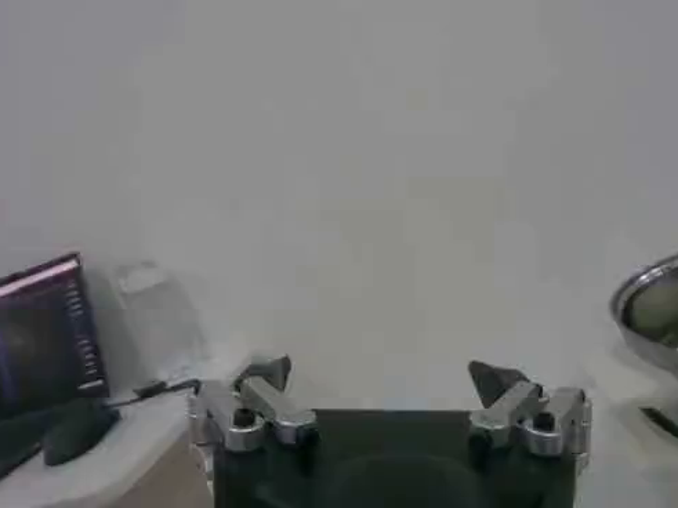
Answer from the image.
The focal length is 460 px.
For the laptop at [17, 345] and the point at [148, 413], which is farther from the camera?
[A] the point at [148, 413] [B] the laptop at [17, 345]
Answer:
[B] the laptop at [17, 345]
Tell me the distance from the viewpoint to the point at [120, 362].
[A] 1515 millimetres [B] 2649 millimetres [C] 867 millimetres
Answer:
[C] 867 millimetres
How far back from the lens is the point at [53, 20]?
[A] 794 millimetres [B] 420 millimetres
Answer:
[A] 794 millimetres
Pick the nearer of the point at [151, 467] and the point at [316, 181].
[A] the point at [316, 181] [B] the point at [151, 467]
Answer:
[B] the point at [151, 467]
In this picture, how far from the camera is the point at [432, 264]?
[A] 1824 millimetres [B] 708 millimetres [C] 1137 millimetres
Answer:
[B] 708 millimetres
